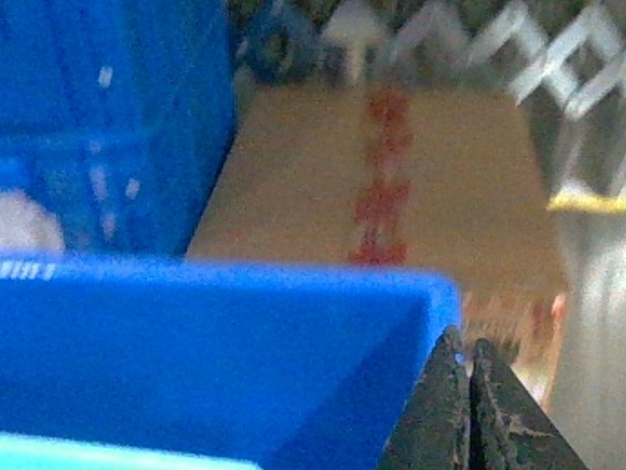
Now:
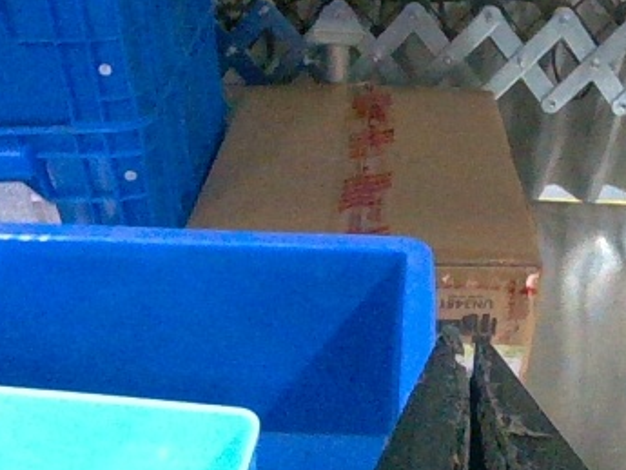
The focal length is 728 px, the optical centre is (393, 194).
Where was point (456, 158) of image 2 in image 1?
[477, 166]
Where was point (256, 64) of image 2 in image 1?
[270, 60]
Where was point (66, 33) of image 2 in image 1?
[64, 38]
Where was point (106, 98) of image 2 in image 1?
[107, 106]
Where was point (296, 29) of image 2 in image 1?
[311, 25]
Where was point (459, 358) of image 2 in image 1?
on the gripper
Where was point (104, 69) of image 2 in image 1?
[104, 75]
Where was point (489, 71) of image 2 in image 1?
[512, 71]
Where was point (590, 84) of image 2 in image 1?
[617, 84]
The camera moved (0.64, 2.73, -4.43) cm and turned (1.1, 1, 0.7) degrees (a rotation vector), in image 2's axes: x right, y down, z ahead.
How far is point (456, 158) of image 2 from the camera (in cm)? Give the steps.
Match in image 1: (477, 166)
Lens distortion: small
Without the rotation = (477, 166) rotated by (-1.1, -1, -0.7) degrees = (464, 179)
Shift in y = 179 - 158 = 21 px
Pixels from centre = 179 - 194 = -15 px
Depth = (focal length × move down - pixels from centre × move ahead) / shift = (728 × 2.73 - (-15) × (-4.43)) / 21 = (1987.44 - 66.45) / 21 = 1920.99 / 21 = 91.5 cm
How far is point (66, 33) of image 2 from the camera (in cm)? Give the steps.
Match in image 1: (64, 38)
Lens distortion: small
Without the rotation = (64, 38) rotated by (-1.1, -1, -0.7) degrees = (48, 55)
Shift in y = 55 - 33 = 22 px
Pixels from centre = 55 - 194 = -139 px
Depth = (focal length × move down - pixels from centre × move ahead) / shift = (728 × 2.73 - (-139) × (-4.43)) / 22 = (1987.44 - 615.77) / 22 = 1371.67 / 22 = 62.3 cm
